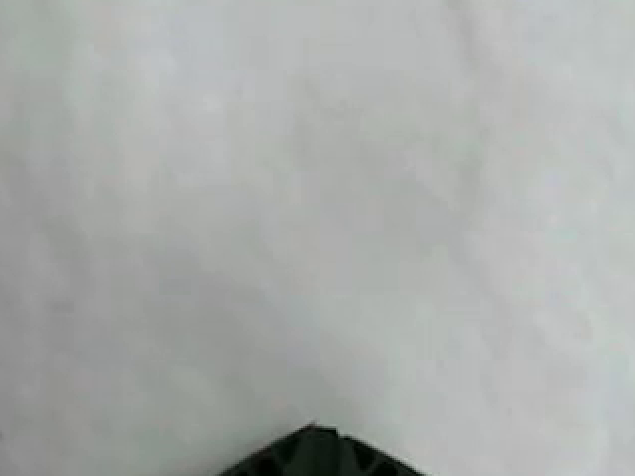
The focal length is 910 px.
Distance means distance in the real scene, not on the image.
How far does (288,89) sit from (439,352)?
0.135 feet

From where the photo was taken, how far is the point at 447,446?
0.12m

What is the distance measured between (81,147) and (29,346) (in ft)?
0.10

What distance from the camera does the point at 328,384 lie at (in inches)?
4.99

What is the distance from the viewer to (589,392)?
12.1 centimetres

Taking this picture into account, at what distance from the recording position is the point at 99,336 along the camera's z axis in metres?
0.13

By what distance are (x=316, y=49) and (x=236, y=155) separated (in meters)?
0.02

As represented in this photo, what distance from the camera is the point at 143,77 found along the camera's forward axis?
0.13 meters

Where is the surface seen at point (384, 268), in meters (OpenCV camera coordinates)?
(0.009, 0.004, 0.125)

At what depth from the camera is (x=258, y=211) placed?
12.7cm

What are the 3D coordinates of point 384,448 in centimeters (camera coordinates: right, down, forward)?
(0.9, 3.0, 12.6)

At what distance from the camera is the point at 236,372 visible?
5.06 inches

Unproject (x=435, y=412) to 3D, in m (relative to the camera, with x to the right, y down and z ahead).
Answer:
(0.016, 0.024, 0.125)

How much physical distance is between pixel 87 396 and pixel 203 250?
0.03 meters

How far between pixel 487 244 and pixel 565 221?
1.1 cm

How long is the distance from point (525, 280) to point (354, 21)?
0.04m

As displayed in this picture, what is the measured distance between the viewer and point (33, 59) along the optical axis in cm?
13.0

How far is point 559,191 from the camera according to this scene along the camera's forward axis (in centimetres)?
12.1
